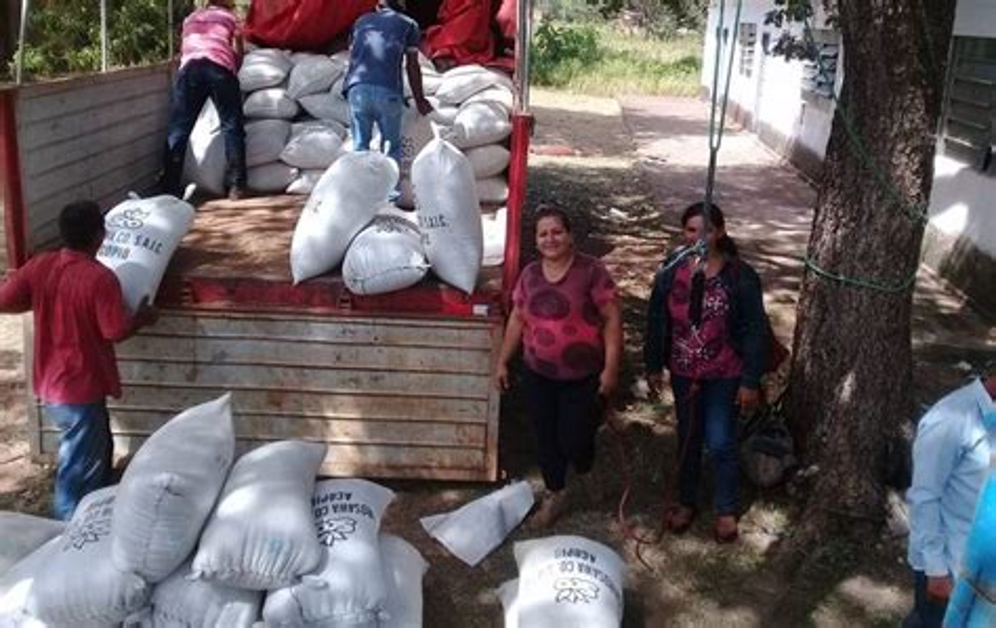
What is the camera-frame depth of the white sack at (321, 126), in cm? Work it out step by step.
Edges: (291, 127), (347, 131)
Actual size across the view ~ 32.3 cm
Apparent size = sqrt((347 - 291)**2 + (131 - 127)**2) = 56 px
Focal length ~ 1020 px
Depth = focal length * actual size / apparent size = 1020 * 32.3 / 56 = 588.3 cm
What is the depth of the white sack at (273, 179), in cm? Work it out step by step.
Edges: (247, 174), (299, 174)
Actual size across the view ~ 28.4 cm
Apparent size = 299 - 247 = 52 px
Depth = focal length * actual size / apparent size = 1020 * 28.4 / 52 = 557.1 cm
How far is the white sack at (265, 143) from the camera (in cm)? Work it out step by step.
Edges: (267, 119), (267, 164)
Actual size across the view ~ 24.7 cm
Apparent size = 164 - 119 = 45 px
Depth = focal length * actual size / apparent size = 1020 * 24.7 / 45 = 559.9 cm
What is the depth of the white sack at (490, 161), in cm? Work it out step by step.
Edges: (470, 163), (510, 154)
Actual size across the view ~ 23.2 cm
Apparent size = sqrt((510 - 470)**2 + (163 - 154)**2) = 41 px
Depth = focal length * actual size / apparent size = 1020 * 23.2 / 41 = 577.2 cm
